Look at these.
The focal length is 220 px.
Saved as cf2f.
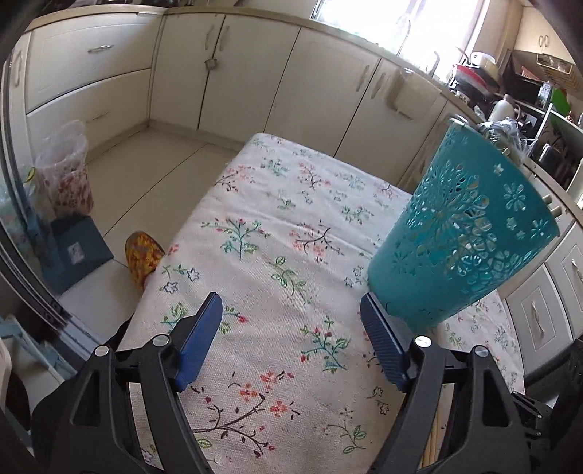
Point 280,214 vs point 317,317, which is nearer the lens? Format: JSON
{"estimate": "point 317,317"}
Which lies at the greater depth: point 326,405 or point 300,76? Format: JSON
{"estimate": "point 300,76"}
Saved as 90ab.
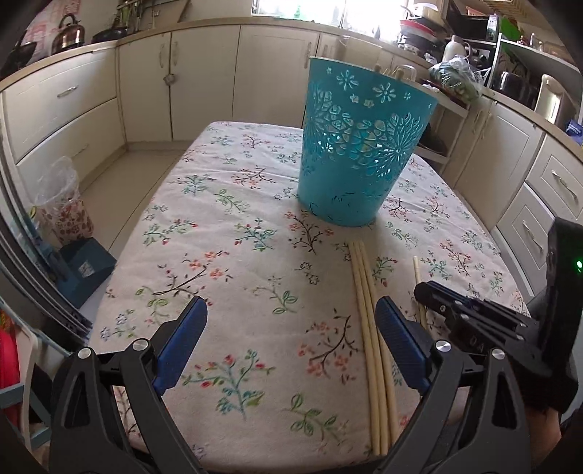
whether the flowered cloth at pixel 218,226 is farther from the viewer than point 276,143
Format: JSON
{"estimate": false}
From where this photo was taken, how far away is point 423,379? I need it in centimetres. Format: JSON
{"estimate_cm": 5.6}
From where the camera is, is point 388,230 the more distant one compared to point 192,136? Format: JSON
{"estimate": false}
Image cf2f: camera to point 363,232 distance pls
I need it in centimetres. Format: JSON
{"estimate_cm": 24.9}
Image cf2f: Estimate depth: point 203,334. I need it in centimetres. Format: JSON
{"estimate_cm": 8.7}
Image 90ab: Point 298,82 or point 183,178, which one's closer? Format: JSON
{"estimate": "point 183,178"}
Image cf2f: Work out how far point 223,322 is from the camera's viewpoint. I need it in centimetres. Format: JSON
{"estimate_cm": 13.0}
